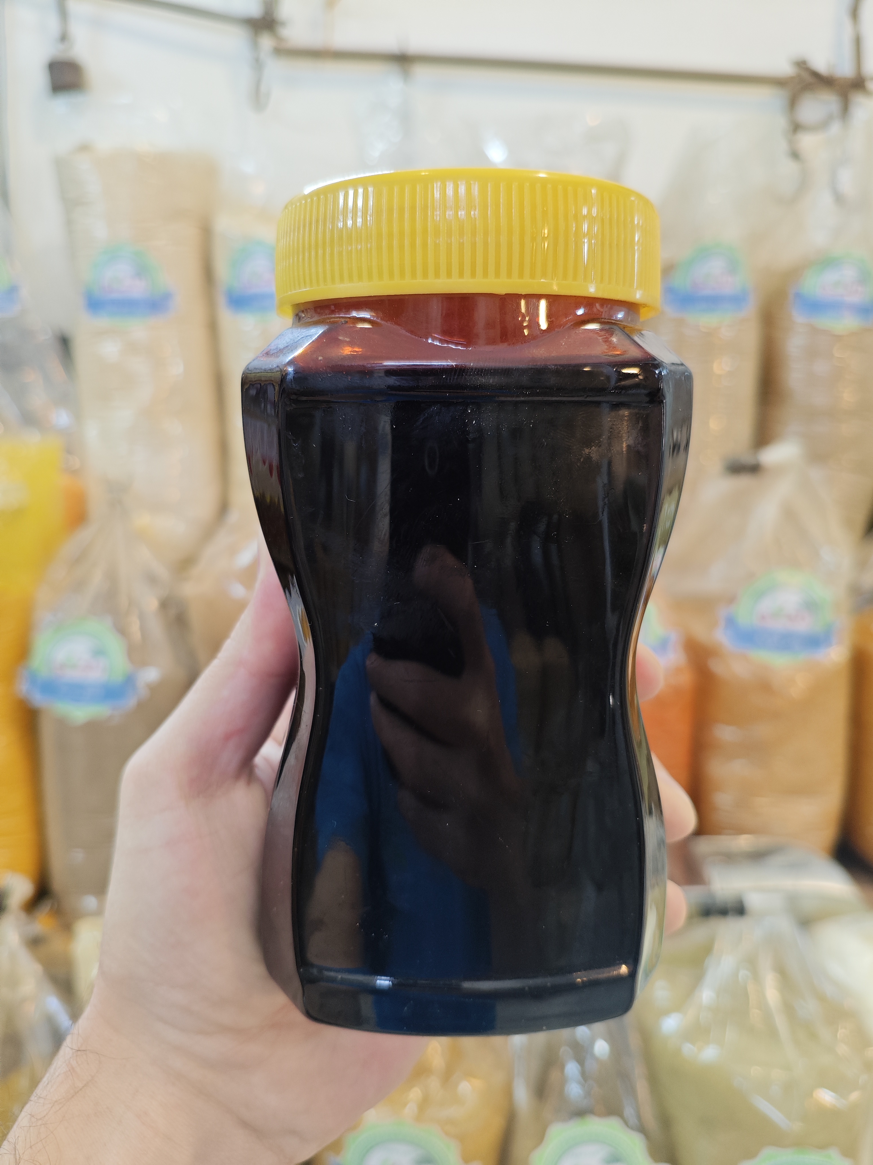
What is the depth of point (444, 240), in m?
0.168
